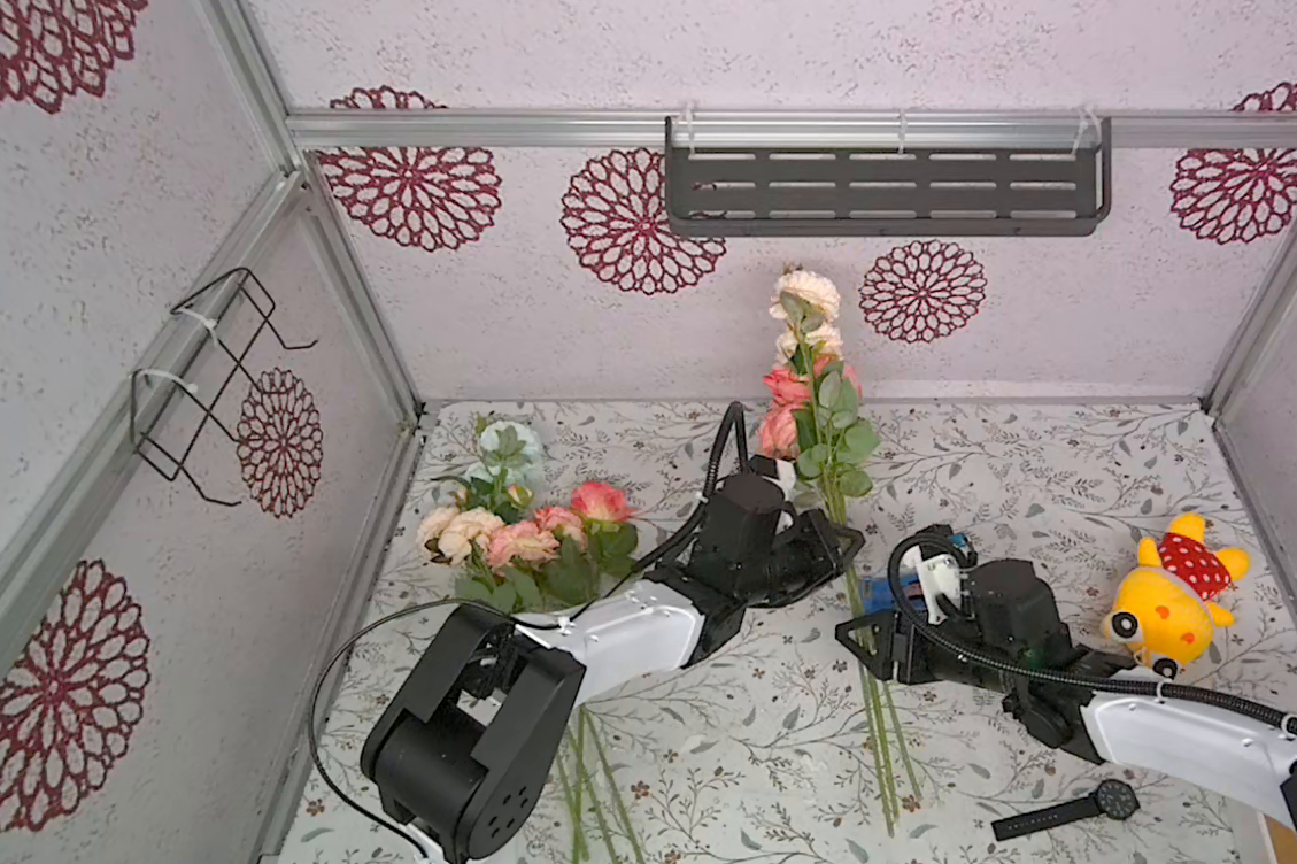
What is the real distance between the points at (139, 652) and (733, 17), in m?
0.821
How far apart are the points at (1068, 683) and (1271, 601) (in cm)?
51.0
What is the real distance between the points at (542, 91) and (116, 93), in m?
0.381
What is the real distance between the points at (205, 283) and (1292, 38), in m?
1.128
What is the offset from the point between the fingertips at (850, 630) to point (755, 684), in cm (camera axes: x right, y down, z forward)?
-9.9, 7.7, 9.5
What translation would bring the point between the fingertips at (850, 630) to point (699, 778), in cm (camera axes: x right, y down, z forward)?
-15.6, 15.9, 2.4
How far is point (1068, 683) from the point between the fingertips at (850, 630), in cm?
25.1
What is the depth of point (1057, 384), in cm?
127.7
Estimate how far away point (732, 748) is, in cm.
91.7
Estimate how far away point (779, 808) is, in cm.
87.3
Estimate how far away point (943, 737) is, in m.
0.921
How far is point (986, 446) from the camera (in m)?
1.198
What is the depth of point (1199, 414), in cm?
123.6
